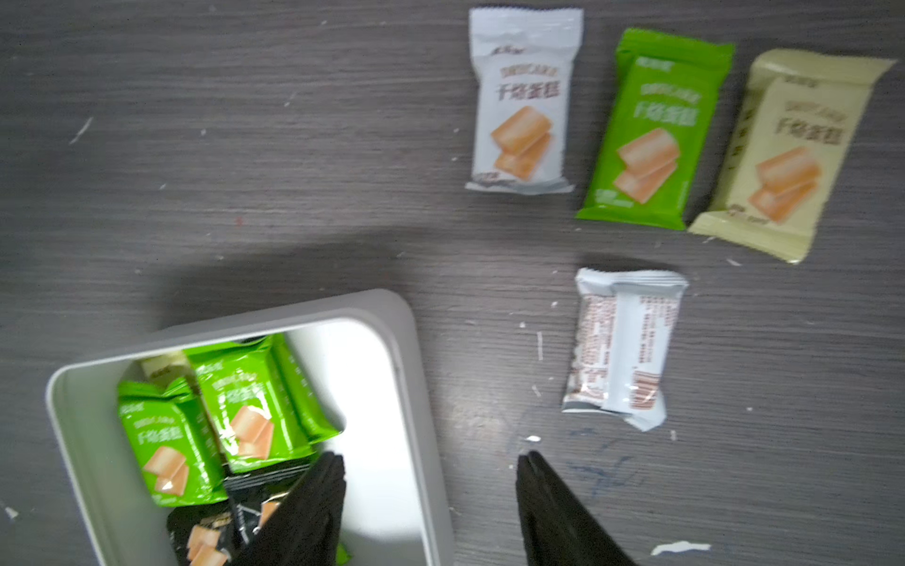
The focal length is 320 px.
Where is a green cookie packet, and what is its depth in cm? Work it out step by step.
Location: (237, 372)
Endpoints: (209, 416), (284, 389)
Size in the image = √((284 − 209)² + (416 − 389)²) = 80 px
True size ≈ 4.3 cm
Depth = focal length × true size / size in the image = 320 × 4.3 / 80 = 17.2 cm
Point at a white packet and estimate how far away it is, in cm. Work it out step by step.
Location: (629, 301)
Endpoints: (609, 413), (633, 271)
Size in the image = √((633 − 609)² + (413 − 271)²) = 144 px
True size ≈ 7.4 cm
Depth = focal length × true size / size in the image = 320 × 7.4 / 144 = 16.4 cm
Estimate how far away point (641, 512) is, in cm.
19.7
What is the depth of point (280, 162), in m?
0.190
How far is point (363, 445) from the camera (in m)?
0.210
